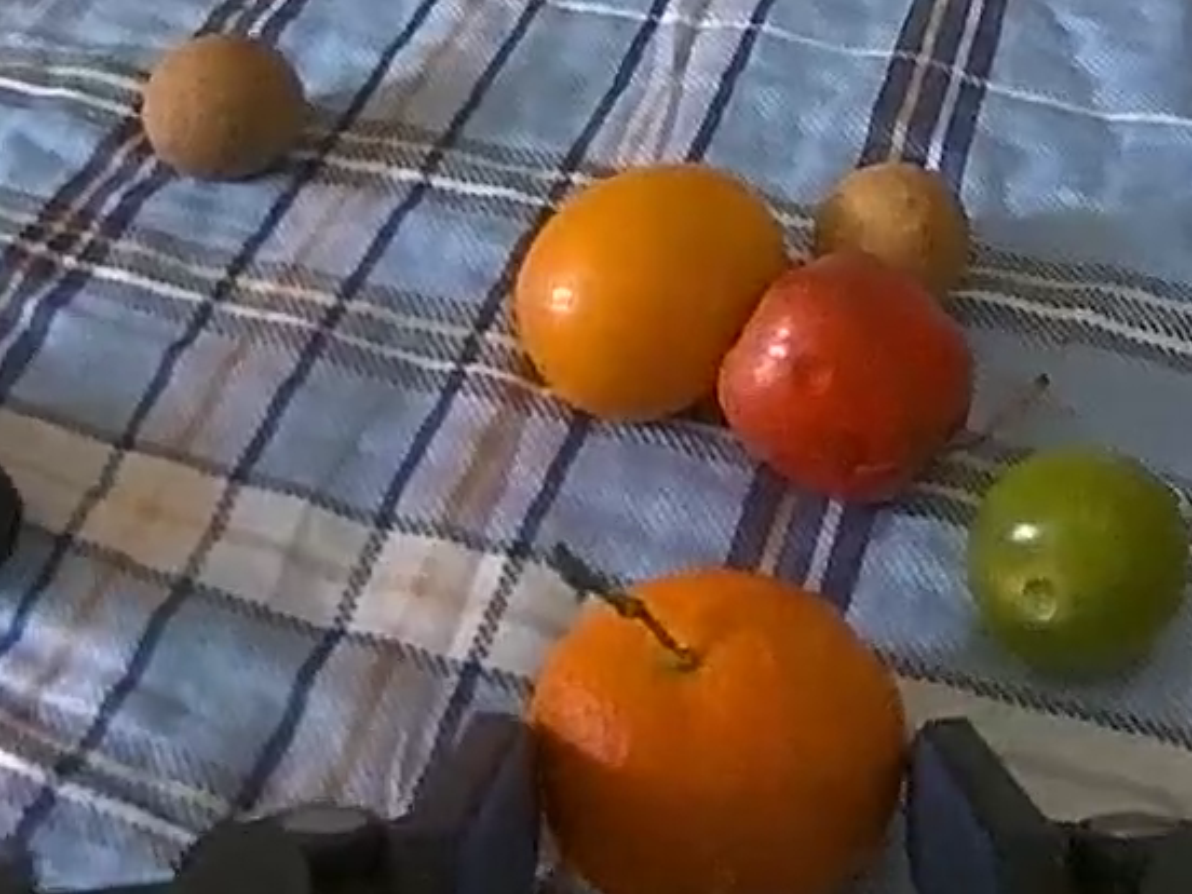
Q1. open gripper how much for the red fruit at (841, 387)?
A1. 30 millimeters

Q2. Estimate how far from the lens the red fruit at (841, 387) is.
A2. 194 millimeters

